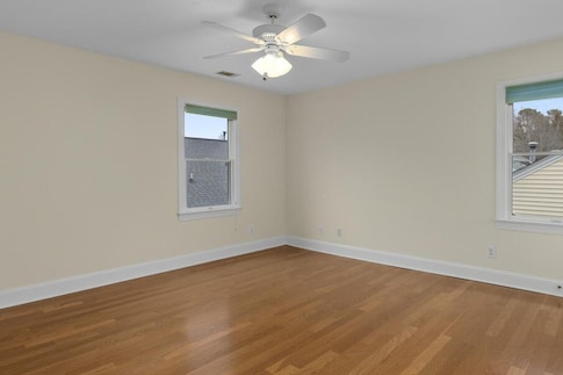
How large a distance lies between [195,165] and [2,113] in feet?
7.04

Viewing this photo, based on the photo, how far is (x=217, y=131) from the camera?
5151mm

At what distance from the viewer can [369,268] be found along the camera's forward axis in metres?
4.54

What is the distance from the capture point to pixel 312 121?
18.6 ft

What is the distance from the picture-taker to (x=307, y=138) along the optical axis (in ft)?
18.9

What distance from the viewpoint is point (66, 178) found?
367 centimetres

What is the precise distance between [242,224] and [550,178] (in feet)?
12.5

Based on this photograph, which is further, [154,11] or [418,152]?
[418,152]

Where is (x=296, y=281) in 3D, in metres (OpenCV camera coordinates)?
(0.17, 1.07, 4.02)

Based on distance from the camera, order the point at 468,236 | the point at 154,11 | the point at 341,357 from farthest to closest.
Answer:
the point at 468,236
the point at 154,11
the point at 341,357

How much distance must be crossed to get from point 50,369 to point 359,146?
422cm

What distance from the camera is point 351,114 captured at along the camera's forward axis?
5.17 m

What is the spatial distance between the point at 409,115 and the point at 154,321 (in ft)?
12.2

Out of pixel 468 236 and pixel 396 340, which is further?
pixel 468 236

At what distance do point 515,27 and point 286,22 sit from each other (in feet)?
6.72

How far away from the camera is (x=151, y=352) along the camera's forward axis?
94.8 inches

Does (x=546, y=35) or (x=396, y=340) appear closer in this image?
(x=396, y=340)

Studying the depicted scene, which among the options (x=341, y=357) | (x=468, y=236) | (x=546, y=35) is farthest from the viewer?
(x=468, y=236)

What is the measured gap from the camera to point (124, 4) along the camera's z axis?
2.79 metres

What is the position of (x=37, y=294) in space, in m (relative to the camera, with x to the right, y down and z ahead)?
(-2.38, 1.04, 3.43)

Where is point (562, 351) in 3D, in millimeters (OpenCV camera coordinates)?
(1910, 1116, 2410)

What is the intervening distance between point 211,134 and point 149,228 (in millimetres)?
1585

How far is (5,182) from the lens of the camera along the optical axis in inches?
129
